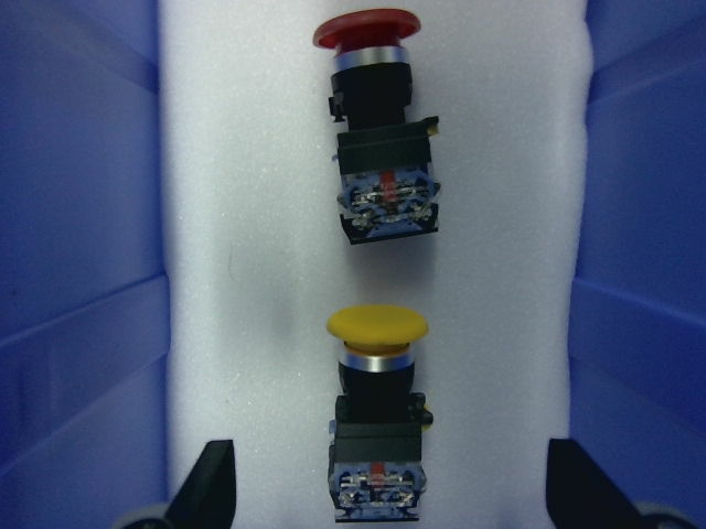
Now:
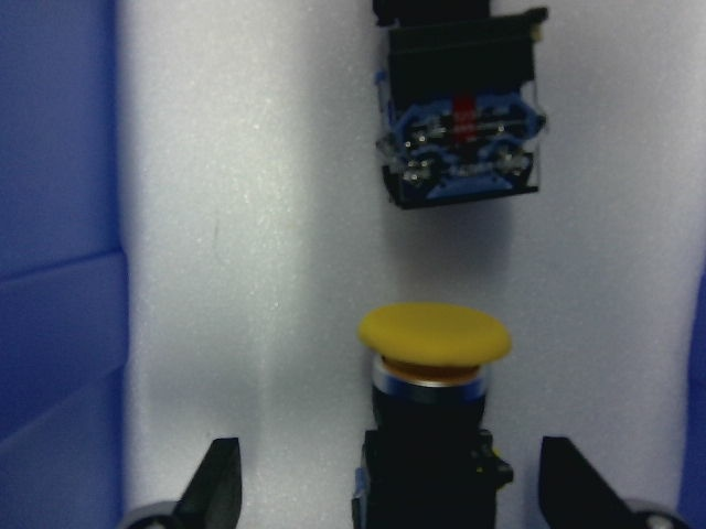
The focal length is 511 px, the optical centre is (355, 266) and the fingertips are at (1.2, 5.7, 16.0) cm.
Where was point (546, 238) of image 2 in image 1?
[460, 258]
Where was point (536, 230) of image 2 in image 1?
[452, 253]
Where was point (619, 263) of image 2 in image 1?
[512, 274]
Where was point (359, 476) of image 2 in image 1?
[332, 426]
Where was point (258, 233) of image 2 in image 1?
[259, 259]
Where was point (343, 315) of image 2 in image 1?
[320, 314]
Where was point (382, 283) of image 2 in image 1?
[346, 292]
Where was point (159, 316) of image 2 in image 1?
[191, 318]
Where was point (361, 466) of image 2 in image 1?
[333, 418]
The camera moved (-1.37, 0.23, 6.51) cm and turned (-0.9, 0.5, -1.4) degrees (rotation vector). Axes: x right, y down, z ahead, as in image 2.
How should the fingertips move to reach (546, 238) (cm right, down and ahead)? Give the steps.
In image 1: (460, 258)
Lens distortion: small
Corrected for the turn = (460, 258) rotated by (0.9, -0.5, 1.4) degrees = (456, 253)
Parallax in x = 456 - 546 = -90 px
Pixels from centre = 456 - 355 = 101 px
Depth = (focal length × move right - pixels from centre × move ahead) / parallax = (511 × (-1.37) - 101 × 6.51) / (-90) = (-700.07 - 657.51) / (-90) = -1357.58 / (-90) = 15.1 cm
Right of the camera = (x - centre x) × depth / focal length = (546 - 355) × 15.1 / 511 = 5.6 cm
Down from the camera = (y - centre y) × depth / focal length = (238 - 266) × 15.1 / 511 = -0.8 cm
Offset = (right, down, depth) - fingertips = (5.6, -0.8, 15.1) - (1.2, 5.7, 16.0) = (4.4, -6.5, -0.9) cm
Would closing now pinch that exact spot? no
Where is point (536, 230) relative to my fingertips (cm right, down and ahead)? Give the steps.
In image 1: (452, 253)
Lens distortion: small
Corrected for the turn = (452, 253) rotated by (0.9, -0.5, 1.4) degrees = (448, 247)
Parallax in x = 448 - 536 = -88 px
Pixels from centre = 448 - 355 = 93 px
Depth = (focal length × move right - pixels from centre × move ahead) / parallax = (511 × (-1.37) - 93 × 6.51) / (-88) = (-700.07 - 605.43) / (-88) = -1305.5 / (-88) = 14.8 cm
Right of the camera = (x - centre x) × depth / focal length = (536 - 355) × 14.8 / 511 = 5.2 cm
Down from the camera = (y - centre y) × depth / focal length = (230 - 266) × 14.8 / 511 = -1.0 cm
Offset = (right, down, depth) - fingertips = (5.2, -1.0, 14.8) - (1.2, 5.7, 16.0) = (4.0, -6.7, -1.2) cm
Would closing now pinch that exact spot? no
